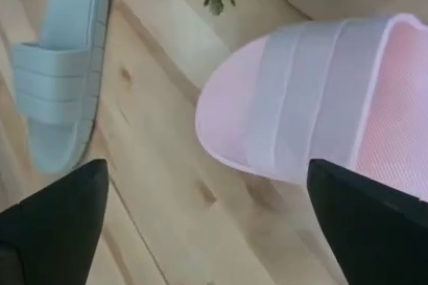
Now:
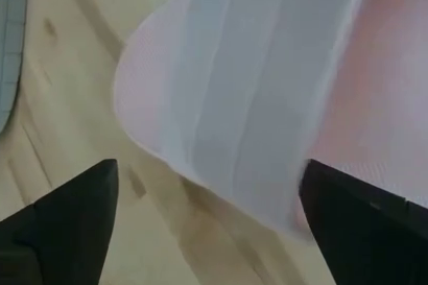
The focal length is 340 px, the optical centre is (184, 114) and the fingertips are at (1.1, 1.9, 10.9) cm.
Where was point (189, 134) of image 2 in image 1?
[267, 142]
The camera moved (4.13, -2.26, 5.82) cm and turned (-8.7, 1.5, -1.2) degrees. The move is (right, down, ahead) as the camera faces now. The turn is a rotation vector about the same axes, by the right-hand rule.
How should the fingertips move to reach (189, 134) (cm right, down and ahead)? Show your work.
Match in image 1: (267, 142)
Lens distortion: small
Corrected for the turn = (267, 142) rotated by (8.7, -1.5, 1.2) degrees = (257, 92)
Shift in x = 257 − 189 = 68 px
Pixels from centre = 257 − 184 = 73 px
Depth = (focal length × move right − pixels from centre × move ahead) / shift = (340 × 4.13 − 73 × 5.82) / 68 = (1404.2 − 424.86) / 68 = 979.34 / 68 = 14.4 cm
Right of the camera = (x − centre x) × depth / focal length = (189 − 184) × 14.4 / 340 = 0.2 cm
Down from the camera = (y − centre y) × depth / focal length = (134 − 114) × 14.4 / 340 = 0.8 cm
From the fingertips = (right, down, depth) − fingertips = (0.2, 0.8, 14.4) − (1.1, 1.9, 10.9) = (-0.9, -1.1, 3.5) cm
Between the fingers? no
